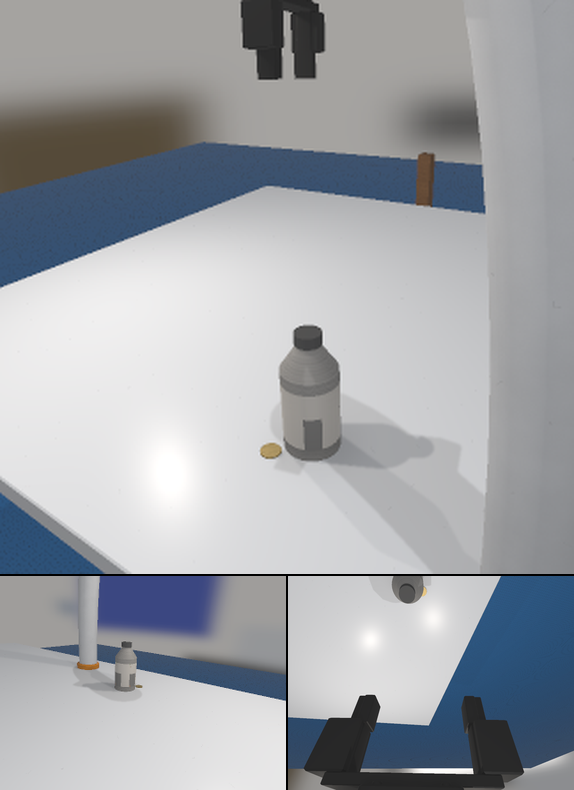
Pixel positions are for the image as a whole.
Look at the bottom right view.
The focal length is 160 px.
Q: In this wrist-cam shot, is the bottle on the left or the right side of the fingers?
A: left
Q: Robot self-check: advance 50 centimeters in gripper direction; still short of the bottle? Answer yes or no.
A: no
